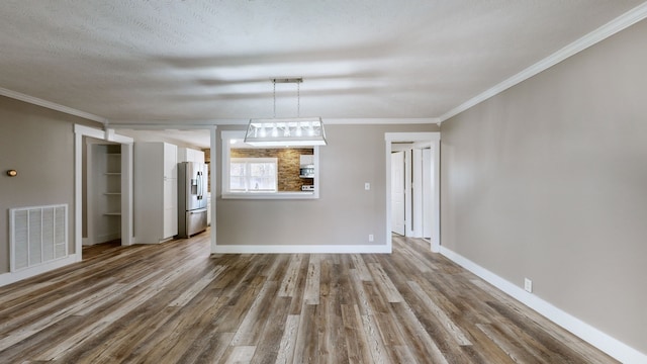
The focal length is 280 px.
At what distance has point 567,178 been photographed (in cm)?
245

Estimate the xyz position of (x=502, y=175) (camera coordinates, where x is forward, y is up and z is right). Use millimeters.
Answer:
(3311, 79, 2159)

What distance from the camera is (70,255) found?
4.42 m

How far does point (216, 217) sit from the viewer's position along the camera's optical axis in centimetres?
511

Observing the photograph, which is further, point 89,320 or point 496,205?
point 496,205

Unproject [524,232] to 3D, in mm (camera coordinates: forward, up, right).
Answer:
(2961, -539, 2160)

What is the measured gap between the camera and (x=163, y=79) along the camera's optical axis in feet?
10.1

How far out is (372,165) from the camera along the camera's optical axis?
5074mm

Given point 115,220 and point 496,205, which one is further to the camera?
point 115,220

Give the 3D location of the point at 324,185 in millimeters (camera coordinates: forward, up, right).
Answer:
(5086, -65, 9)

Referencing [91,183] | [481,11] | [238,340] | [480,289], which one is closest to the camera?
[481,11]

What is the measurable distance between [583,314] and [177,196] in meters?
7.04

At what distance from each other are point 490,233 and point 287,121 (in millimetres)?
2929

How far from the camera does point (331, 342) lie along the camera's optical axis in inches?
88.7

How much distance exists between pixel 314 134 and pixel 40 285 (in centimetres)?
396

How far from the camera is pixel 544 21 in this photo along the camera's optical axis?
2006 millimetres

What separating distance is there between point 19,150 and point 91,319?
2773 millimetres

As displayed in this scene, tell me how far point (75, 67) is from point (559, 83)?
4691 millimetres

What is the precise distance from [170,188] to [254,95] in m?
3.80

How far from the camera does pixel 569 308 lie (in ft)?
7.94

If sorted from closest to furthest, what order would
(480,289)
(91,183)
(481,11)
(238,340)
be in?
(481,11) → (238,340) → (480,289) → (91,183)

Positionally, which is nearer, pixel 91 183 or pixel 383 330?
pixel 383 330

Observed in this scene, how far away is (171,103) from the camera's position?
4012 mm
